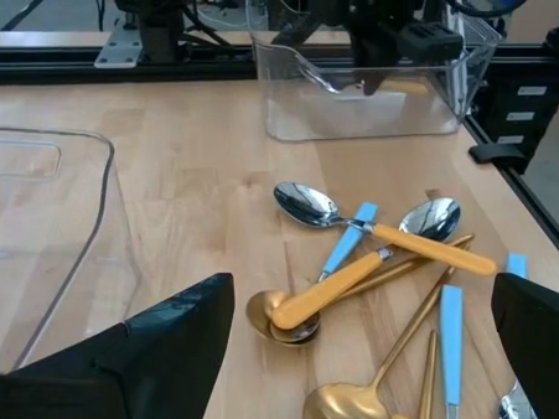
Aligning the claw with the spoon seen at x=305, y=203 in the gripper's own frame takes 2.7 cm left and 4.6 cm down.
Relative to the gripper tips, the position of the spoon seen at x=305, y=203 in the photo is higher.
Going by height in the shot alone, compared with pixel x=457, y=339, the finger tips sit higher.
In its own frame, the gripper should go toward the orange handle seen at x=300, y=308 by 2.6 cm left and 8.5 cm down.
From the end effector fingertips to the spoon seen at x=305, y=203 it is 24.8 cm.
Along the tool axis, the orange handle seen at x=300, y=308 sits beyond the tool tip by 13.5 cm.
